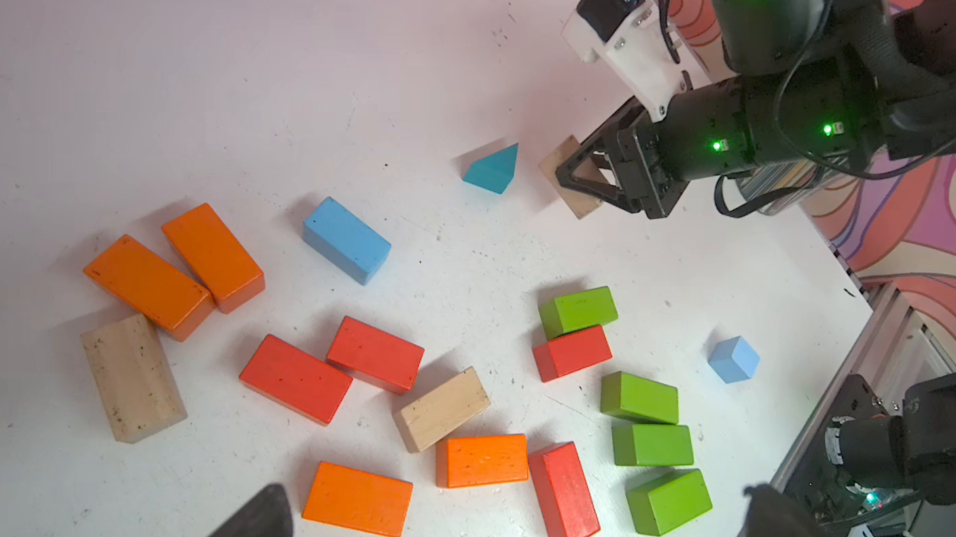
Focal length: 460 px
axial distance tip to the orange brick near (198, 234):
20 cm
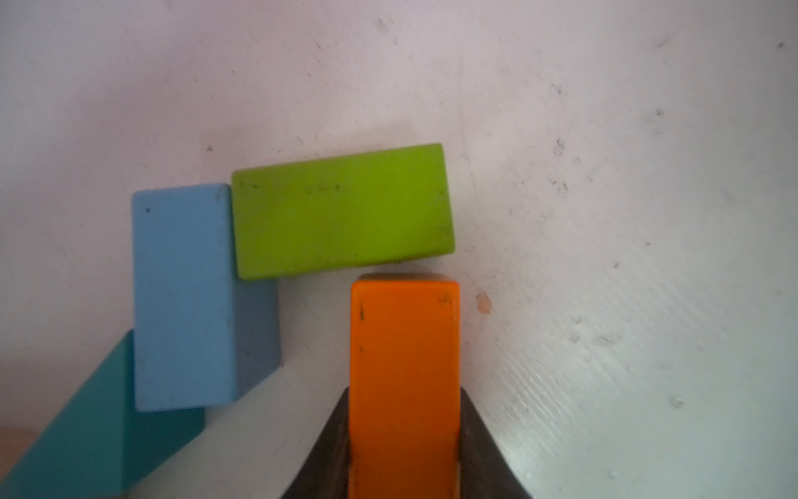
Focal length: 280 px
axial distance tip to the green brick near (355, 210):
1 cm
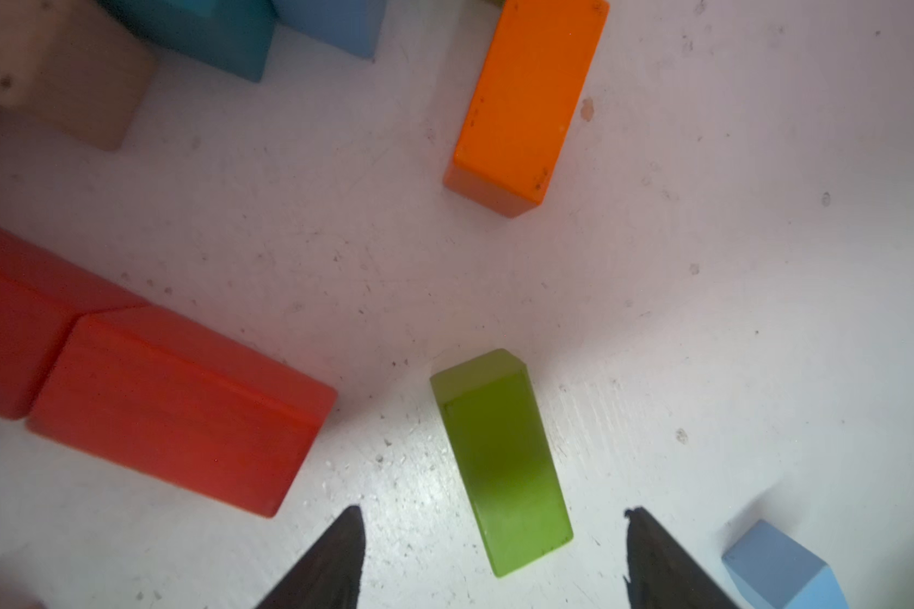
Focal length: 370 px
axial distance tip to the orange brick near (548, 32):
6 cm
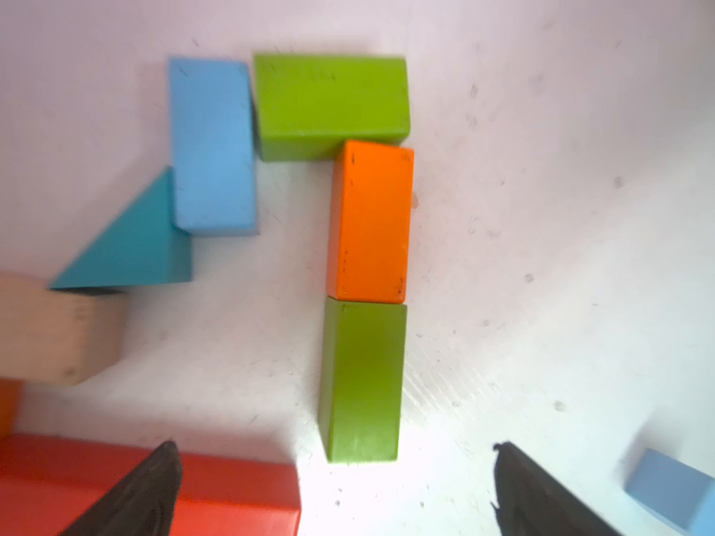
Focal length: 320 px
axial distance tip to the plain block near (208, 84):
7 cm
